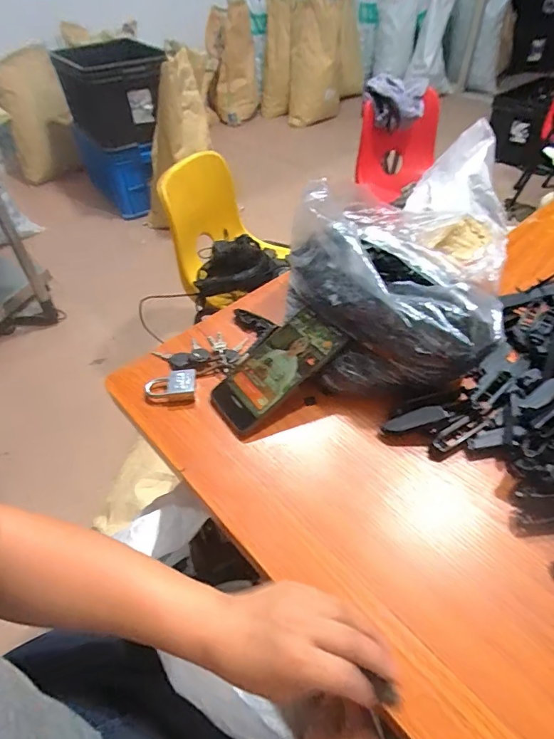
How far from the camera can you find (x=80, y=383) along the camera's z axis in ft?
4.547

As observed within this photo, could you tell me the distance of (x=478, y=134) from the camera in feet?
4.605

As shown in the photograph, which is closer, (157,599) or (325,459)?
(157,599)

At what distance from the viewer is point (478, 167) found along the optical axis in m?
1.451

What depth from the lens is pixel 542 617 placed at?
13.61 inches

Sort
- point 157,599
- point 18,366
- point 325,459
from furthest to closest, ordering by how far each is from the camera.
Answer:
point 18,366 > point 325,459 > point 157,599

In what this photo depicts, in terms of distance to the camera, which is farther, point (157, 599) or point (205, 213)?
point (205, 213)

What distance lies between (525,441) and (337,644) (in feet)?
0.886

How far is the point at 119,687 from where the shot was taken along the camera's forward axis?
372 mm

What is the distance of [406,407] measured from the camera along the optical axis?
0.462 m

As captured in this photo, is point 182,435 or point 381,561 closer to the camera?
point 381,561

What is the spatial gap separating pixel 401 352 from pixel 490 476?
0.157 meters

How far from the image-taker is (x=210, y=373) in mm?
539

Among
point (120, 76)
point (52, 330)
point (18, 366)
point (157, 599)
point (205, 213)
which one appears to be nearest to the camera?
point (157, 599)

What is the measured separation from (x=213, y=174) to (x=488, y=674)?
1.137 meters

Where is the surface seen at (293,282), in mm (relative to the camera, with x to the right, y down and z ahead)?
(21, -115, 550)

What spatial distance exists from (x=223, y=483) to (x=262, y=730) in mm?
207

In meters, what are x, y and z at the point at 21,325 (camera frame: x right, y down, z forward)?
(-0.968, -0.166, 1.581)

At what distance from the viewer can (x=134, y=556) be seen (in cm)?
33.9

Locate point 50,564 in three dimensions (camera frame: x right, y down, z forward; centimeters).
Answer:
(-16.7, 14.4, 30.8)

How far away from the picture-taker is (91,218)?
2176mm

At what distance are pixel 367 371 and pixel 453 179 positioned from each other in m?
1.314

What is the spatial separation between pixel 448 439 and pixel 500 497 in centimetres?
7.3
